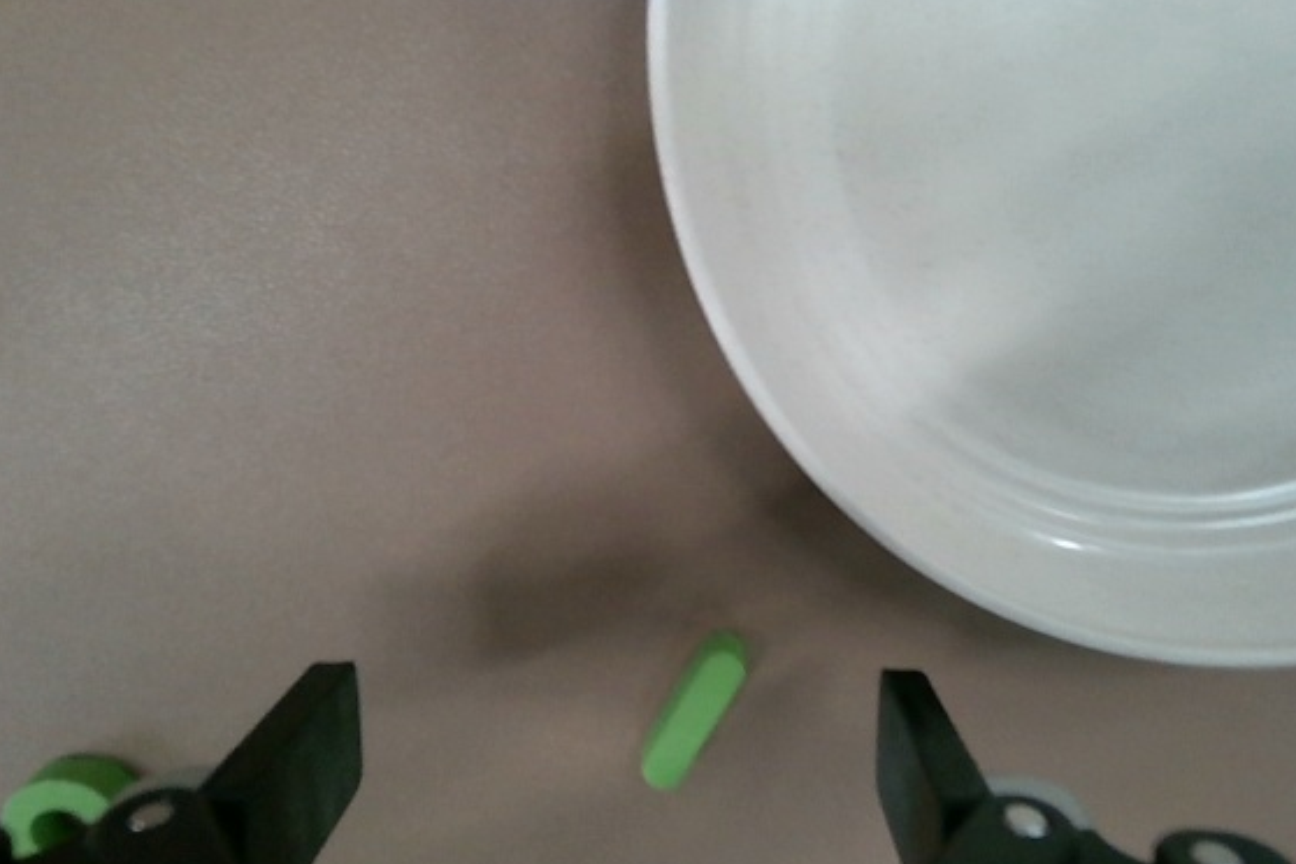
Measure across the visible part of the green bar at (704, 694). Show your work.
True span ≈ 3.5 cm
Edges: (651, 784), (739, 636)
Span in the image = √((739 − 651)² + (784 − 636)²) = 172 px
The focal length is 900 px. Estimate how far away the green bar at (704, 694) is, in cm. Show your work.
Distance from the camera = focal length × true span / span in the image = 900 × 3.5 / 172 = 18.3 cm
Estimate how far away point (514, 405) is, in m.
0.166
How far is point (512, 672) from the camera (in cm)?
17.6
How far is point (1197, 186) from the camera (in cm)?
15.4
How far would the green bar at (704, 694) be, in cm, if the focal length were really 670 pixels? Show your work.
Distance from the camera = focal length × true span / span in the image = 670 × 3.5 / 172 = 13.6 cm
